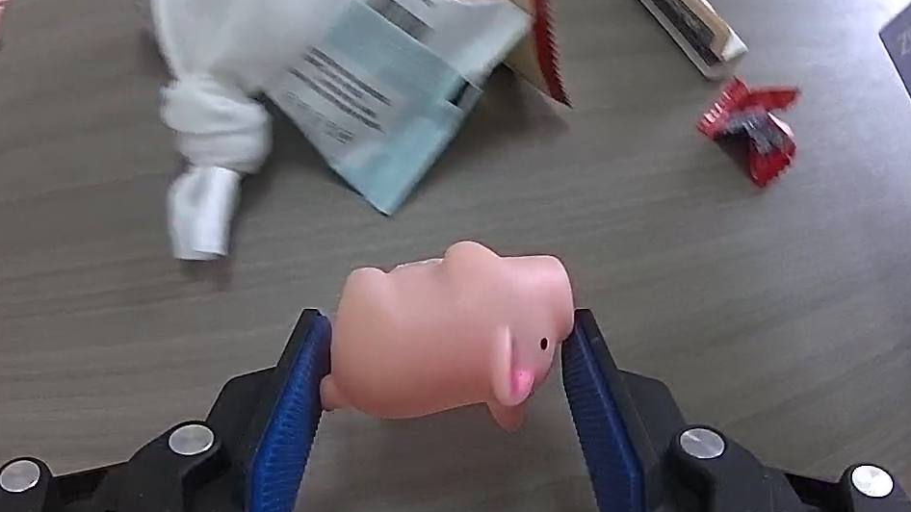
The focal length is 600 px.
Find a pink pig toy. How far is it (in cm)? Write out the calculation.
Position in the image: (471, 324)
Endpoints: (335, 313), (553, 353)
Apparent span = √((553 - 335)² + (353 - 313)²) = 222 px
Actual span ≈ 4.0 cm
Depth = focal length · actual span / apparent span = 600 · 4.0 / 222 = 10.8 cm
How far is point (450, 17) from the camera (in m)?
0.171
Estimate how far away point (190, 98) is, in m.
0.161
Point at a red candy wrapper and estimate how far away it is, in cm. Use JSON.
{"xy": [743, 115], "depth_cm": 18.9}
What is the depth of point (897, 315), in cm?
16.6
